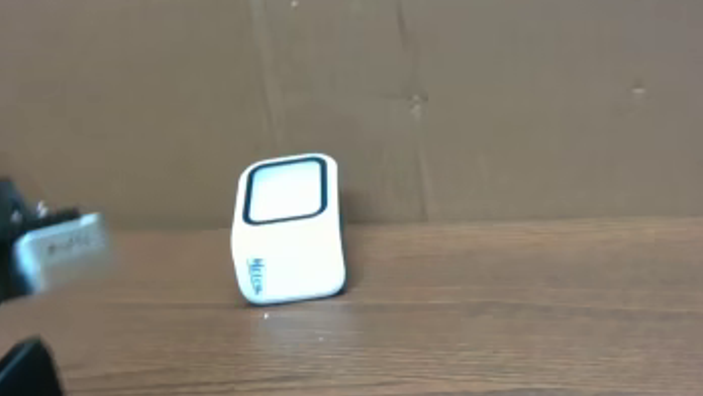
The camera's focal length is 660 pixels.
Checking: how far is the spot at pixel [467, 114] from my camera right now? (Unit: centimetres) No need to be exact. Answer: 60 cm
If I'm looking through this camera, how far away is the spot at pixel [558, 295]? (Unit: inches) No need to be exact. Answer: 19 in
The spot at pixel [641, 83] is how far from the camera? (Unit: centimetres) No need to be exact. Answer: 54 cm
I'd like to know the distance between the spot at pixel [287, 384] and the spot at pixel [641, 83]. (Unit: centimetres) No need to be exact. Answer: 37 cm
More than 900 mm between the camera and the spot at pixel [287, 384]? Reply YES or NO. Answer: NO
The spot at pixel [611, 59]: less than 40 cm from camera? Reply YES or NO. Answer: NO
